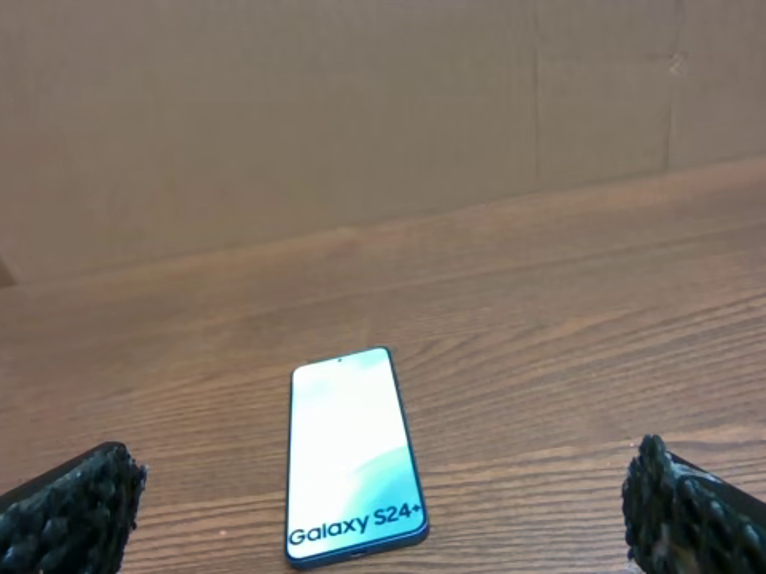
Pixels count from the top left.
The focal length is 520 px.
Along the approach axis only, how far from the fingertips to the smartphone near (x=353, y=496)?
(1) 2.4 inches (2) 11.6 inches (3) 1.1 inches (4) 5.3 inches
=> (4)
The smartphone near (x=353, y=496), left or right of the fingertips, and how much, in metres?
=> 0.019 metres to the left
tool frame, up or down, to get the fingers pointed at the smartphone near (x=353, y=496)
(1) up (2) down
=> (2)
